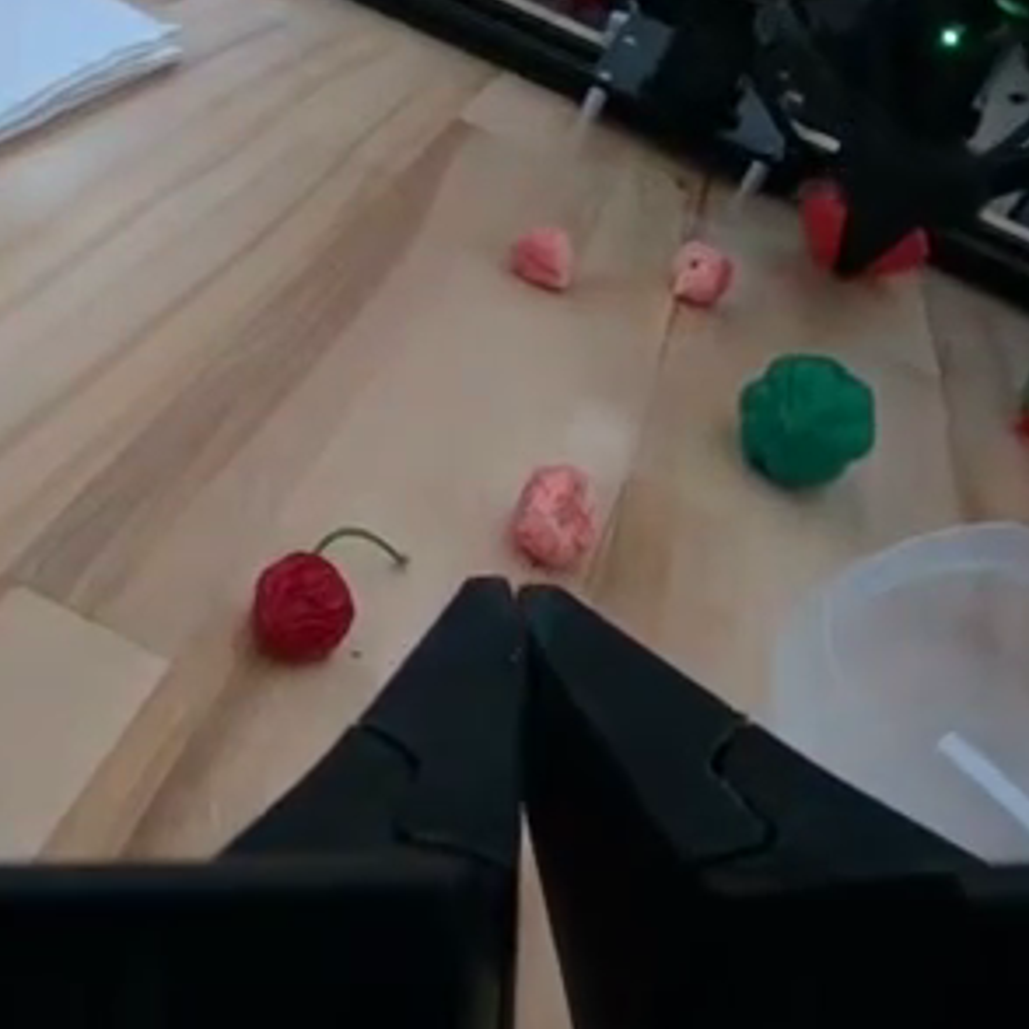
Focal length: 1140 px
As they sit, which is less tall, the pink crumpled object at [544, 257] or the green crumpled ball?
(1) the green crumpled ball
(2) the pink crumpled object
(2)

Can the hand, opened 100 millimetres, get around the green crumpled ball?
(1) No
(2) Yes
(2)

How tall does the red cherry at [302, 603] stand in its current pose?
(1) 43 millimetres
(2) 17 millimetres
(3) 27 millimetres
(2)

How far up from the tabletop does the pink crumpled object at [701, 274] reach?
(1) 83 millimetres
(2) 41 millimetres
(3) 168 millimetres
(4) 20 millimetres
(4)

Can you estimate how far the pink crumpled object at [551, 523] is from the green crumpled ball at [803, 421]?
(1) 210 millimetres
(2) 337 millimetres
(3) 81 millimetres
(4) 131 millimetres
(4)

